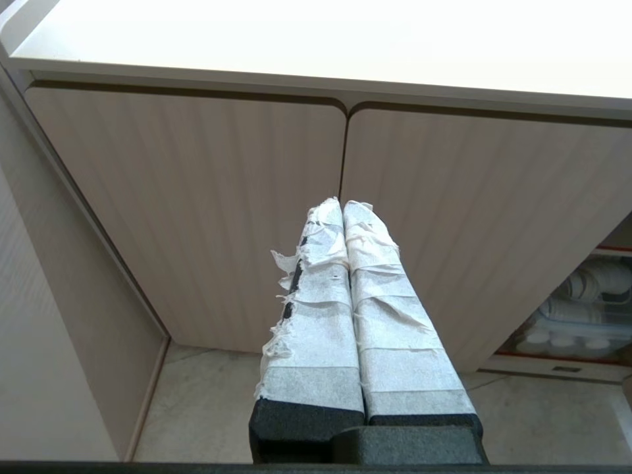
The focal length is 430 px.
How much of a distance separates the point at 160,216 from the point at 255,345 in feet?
1.936

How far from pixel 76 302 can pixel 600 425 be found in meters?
1.355

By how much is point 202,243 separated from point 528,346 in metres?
0.928

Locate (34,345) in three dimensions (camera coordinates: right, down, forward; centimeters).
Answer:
(-46.4, 17.9, 69.5)

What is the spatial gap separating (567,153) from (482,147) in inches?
4.13

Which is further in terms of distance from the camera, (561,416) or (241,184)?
(561,416)

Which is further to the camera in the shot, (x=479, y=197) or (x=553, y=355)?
(x=553, y=355)

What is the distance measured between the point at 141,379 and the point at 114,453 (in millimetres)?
182

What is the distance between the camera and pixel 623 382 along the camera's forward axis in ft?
3.907

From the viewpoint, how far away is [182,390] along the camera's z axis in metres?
1.217

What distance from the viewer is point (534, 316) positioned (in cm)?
106.6

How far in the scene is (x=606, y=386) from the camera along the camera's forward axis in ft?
4.107

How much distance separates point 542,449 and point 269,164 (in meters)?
1.087

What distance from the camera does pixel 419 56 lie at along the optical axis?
52.1cm

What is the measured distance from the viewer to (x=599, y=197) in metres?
0.600

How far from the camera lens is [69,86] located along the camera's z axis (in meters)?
0.532

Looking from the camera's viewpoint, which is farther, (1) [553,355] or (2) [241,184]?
(1) [553,355]

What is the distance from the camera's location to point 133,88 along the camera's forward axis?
0.531 m

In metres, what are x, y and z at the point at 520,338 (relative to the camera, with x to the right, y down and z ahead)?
(0.553, 0.276, 1.168)

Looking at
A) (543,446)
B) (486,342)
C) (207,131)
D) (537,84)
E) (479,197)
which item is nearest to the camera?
(537,84)

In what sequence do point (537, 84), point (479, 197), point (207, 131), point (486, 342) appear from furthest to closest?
point (486, 342) > point (479, 197) > point (207, 131) > point (537, 84)

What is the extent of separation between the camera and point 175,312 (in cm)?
106.8

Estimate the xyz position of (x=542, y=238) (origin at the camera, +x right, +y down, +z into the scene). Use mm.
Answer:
(358, 3, 688)
